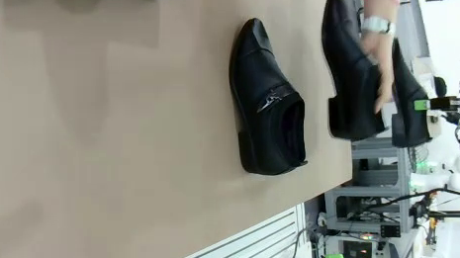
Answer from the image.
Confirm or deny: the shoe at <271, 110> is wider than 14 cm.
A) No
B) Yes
A
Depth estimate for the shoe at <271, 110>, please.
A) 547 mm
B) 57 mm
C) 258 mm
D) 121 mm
A
